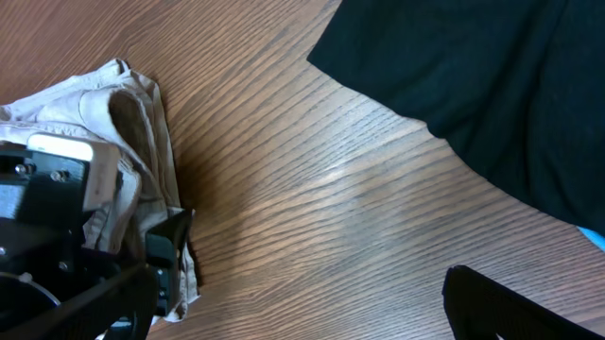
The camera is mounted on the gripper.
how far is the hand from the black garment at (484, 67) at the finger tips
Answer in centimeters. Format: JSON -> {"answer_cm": 18.6}
